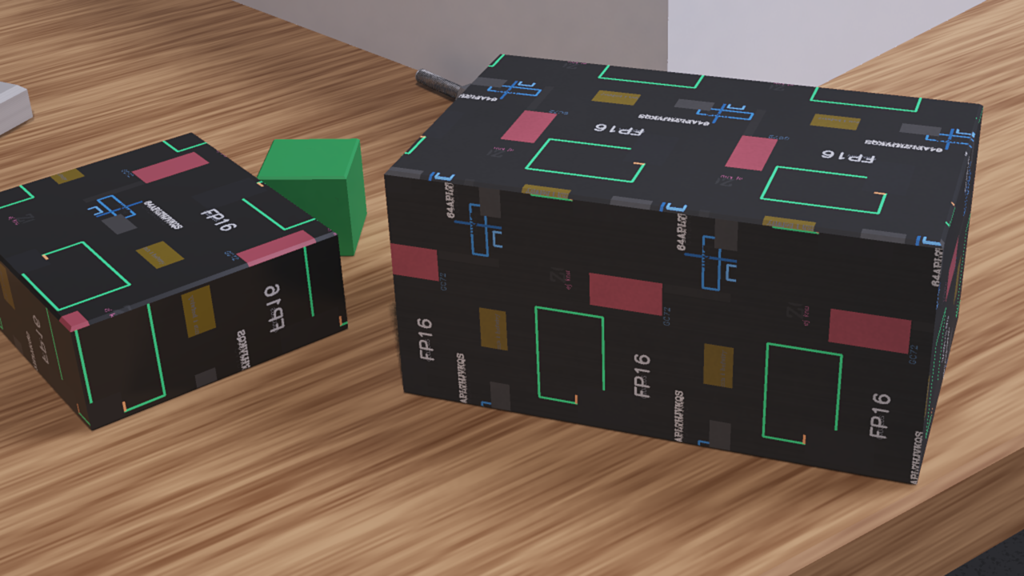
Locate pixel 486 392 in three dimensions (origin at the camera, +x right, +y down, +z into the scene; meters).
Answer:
(-0.006, 0.025, 0.373)

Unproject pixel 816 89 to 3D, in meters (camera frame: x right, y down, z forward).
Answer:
(0.073, -0.048, 0.381)

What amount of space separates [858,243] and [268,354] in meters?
0.15

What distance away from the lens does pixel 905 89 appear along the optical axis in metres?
0.53

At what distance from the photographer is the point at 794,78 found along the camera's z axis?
1.704 ft

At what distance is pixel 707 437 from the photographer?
0.36 meters

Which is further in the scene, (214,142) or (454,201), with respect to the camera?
(214,142)

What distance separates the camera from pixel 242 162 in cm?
49.8

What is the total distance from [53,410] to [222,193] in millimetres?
72

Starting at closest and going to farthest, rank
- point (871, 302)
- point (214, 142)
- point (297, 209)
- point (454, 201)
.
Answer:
point (871, 302), point (454, 201), point (297, 209), point (214, 142)

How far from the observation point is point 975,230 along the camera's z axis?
44.1cm

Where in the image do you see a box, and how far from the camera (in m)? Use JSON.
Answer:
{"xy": [688, 258], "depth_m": 0.336}

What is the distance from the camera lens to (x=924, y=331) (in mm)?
324

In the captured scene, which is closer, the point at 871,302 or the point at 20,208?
the point at 871,302

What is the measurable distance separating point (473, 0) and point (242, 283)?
0.573ft

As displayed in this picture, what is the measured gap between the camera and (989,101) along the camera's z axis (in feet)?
1.69

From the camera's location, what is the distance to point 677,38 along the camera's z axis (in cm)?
46.8

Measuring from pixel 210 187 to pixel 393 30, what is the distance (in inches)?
6.24
